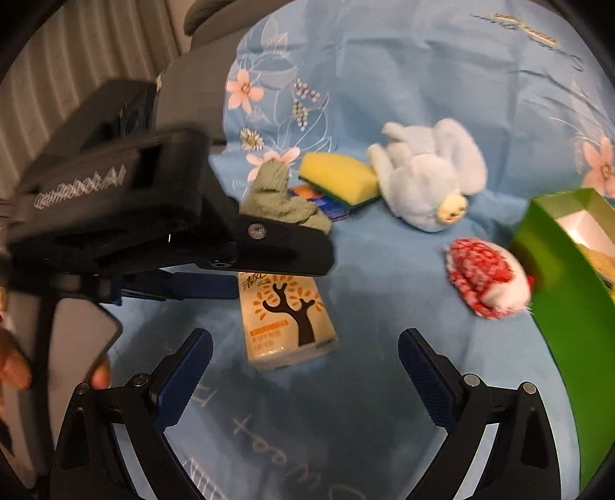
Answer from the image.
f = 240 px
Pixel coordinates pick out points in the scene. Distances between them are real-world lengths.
Prompt: How far do you reckon pixel (202, 389) is from pixel (406, 208)? Roughly is fine.
Response: approx. 21 centimetres

Prompt: Not the pixel distance, the real one: how far is pixel (419, 386) from pixel (245, 401)? Roughly is fine.
Response: approx. 10 centimetres

Prompt: how much farther is pixel (327, 165) compared to pixel (202, 389)
Roughly is fine.
Response: approx. 7 centimetres

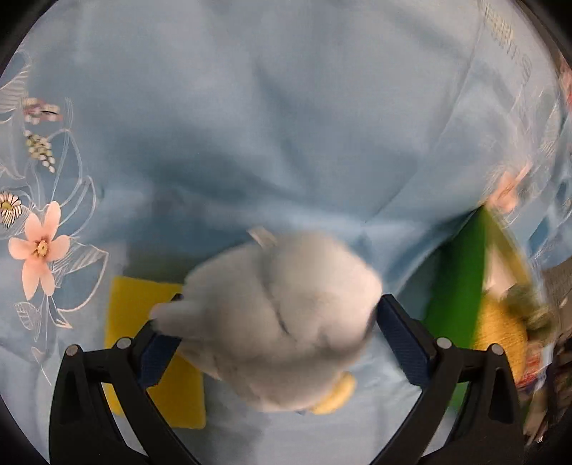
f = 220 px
Prompt: How far do you reckon pixel (156, 263) is from pixel (311, 292)? Roughly is fine.
Response: approx. 13 centimetres

Prompt: Not the pixel distance, the real one: how far is pixel (216, 288) from pixel (424, 236)? Roughly is fine.
Response: approx. 23 centimetres

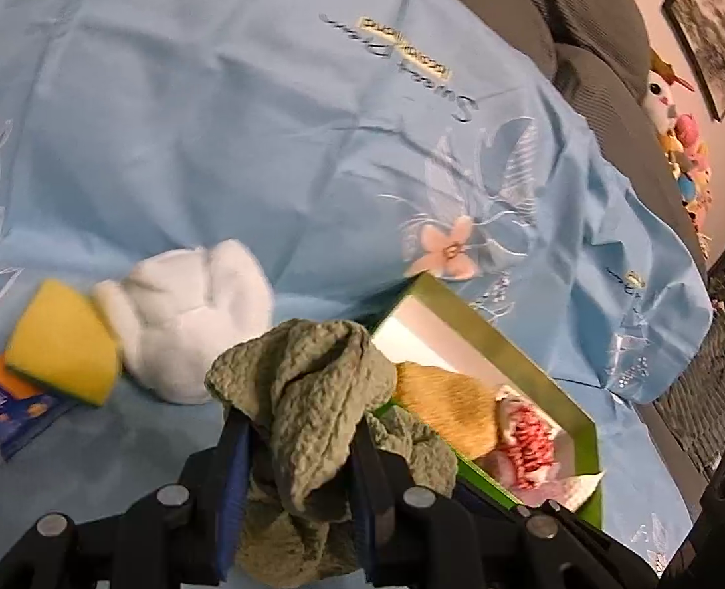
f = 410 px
Prompt: How far do you reckon pixel (573, 345) is from pixel (2, 479)? Roughly is fine.
Response: approx. 78 centimetres

Prompt: Not the pixel distance, the real one: how far is pixel (54, 288) from pixel (252, 544)? Roughly is fine.
Response: approx. 22 centimetres

